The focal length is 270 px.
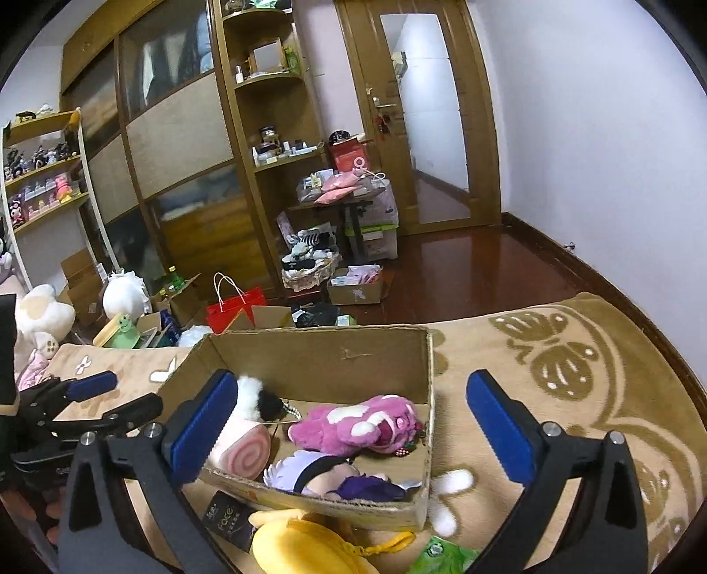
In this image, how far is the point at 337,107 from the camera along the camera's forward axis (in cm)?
142.6

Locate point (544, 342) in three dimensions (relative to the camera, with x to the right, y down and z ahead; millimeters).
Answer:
(247, 64, 284)

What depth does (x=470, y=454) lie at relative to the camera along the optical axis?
0.662 feet

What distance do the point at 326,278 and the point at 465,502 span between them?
1145 millimetres

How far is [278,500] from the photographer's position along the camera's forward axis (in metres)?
0.14

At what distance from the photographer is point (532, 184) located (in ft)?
4.35

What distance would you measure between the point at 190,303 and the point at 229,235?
42.7cm

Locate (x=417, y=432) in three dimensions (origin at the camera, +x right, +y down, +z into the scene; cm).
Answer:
(6.1, 13.2, 23.0)

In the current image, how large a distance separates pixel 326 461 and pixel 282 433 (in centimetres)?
9.6

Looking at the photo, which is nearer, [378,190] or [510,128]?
[378,190]

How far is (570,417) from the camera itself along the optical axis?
185 millimetres

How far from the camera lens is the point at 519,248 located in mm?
1496

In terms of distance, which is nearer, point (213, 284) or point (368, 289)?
point (368, 289)

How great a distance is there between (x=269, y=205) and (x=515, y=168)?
62.10 inches

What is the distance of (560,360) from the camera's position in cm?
25.3

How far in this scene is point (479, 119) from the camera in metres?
1.43

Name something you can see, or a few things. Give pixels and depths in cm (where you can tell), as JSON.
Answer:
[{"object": "open box", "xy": [385, 353], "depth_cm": 23.5}, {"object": "yellow plush pouch", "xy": [305, 545]}, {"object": "pink swirl-roll plush", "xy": [245, 453], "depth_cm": 20.8}, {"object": "white plush paw", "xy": [454, 481], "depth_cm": 18.4}]

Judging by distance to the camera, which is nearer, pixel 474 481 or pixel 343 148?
pixel 474 481
